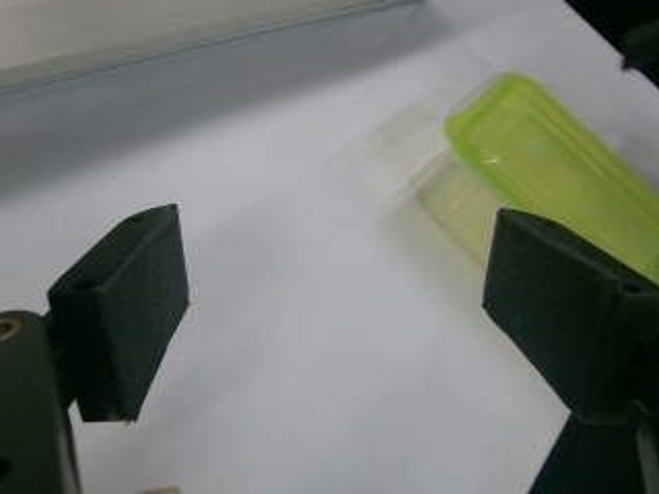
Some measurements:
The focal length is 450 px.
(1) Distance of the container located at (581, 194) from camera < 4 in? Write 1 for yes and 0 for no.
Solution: 0
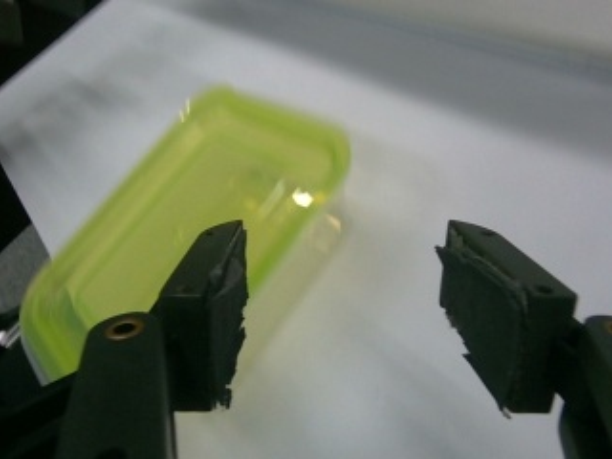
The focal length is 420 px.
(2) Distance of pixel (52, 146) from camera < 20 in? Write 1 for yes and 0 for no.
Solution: 1
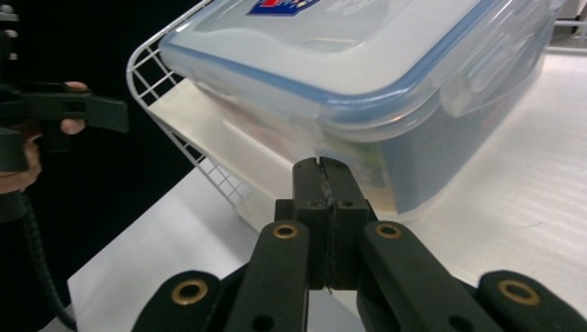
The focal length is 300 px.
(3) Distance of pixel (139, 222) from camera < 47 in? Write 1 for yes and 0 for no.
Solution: 1
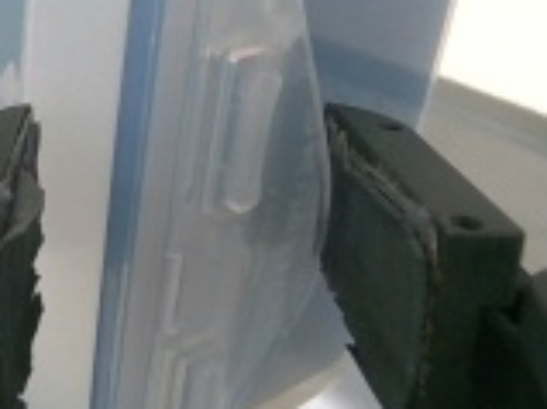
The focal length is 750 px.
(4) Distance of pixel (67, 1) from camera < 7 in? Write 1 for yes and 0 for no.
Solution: 1
